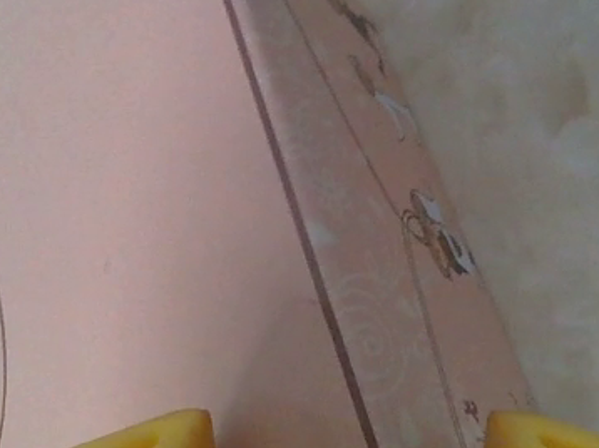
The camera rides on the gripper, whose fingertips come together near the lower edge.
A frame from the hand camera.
The pink tin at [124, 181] left of the gripper?
[A] Yes [B] No
[A] Yes

Tell me how far into the scene the pink tin sits, measured from the camera.
[A] 11.1 cm [B] 40.5 cm [C] 21.2 cm
[A] 11.1 cm

wrist cam says up or down from the tool axis for the pink tin?
[A] down [B] up
[B] up

